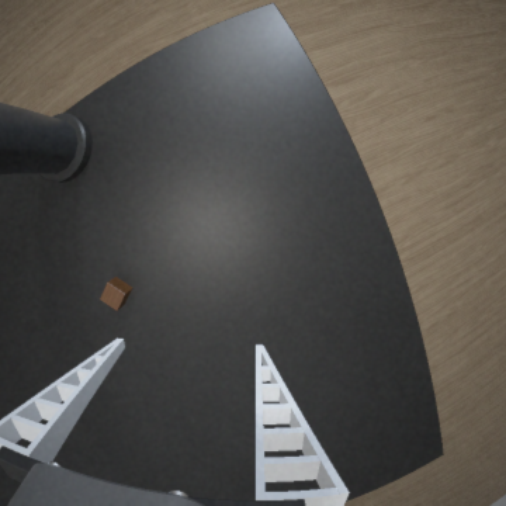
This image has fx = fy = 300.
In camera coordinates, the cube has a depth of 33.2 centimeters.
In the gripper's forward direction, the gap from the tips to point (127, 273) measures 21.3 centimeters.
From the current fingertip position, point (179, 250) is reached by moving 5.8 centimeters to the left, 0.0 centimeters up and 21.5 centimeters forward.
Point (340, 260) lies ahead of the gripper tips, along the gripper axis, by 21.8 centimeters.
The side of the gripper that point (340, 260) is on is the right.
